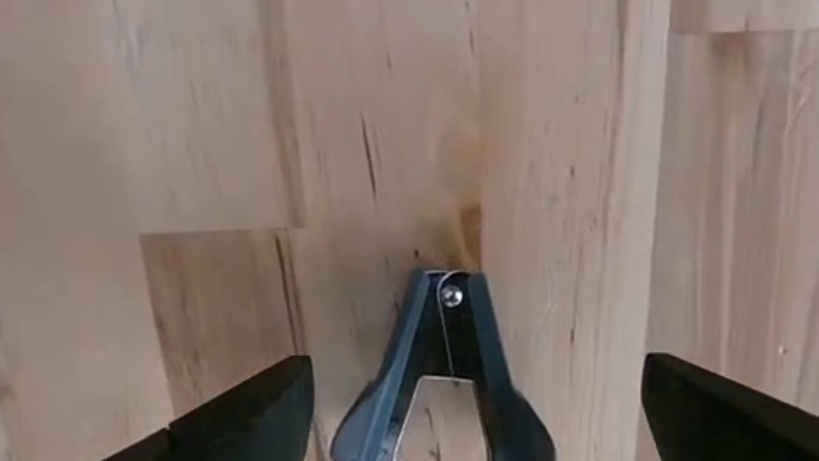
Looking down the gripper's axis, how far ahead of the tips is the dark staple remover seen at x=446, y=337? (Unit: cm) A rough figure will do.
3 centimetres.
